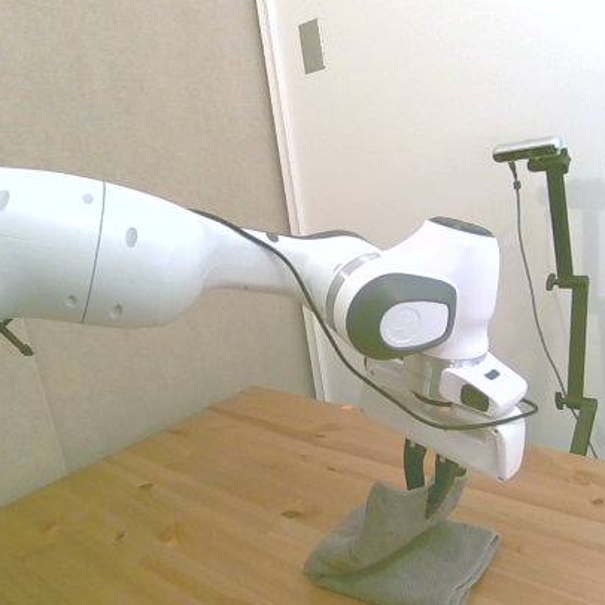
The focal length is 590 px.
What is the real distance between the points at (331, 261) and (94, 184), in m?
0.233
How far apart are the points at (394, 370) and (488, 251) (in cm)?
18.1
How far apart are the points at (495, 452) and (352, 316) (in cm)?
21.3
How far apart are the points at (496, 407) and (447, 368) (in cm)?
6.0
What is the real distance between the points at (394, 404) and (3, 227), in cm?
43.5
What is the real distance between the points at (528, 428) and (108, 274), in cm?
42.5
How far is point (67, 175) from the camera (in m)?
0.418
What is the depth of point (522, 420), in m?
0.592
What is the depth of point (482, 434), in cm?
60.6
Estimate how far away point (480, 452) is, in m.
0.610
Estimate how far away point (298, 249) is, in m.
0.602
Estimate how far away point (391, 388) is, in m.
0.677
